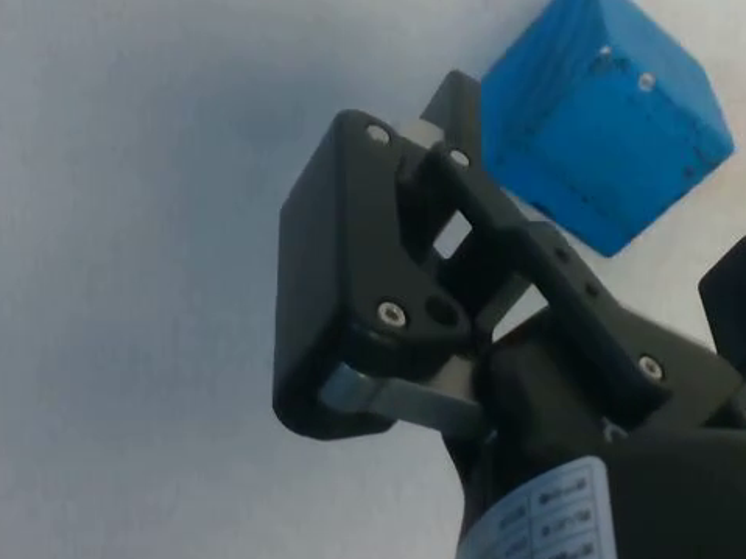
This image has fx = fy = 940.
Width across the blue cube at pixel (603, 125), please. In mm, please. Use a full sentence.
The blue cube at pixel (603, 125) is approximately 68 mm in width.
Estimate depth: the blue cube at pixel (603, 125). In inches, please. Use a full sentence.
The range from the camera to the blue cube at pixel (603, 125) is 9.7 in.
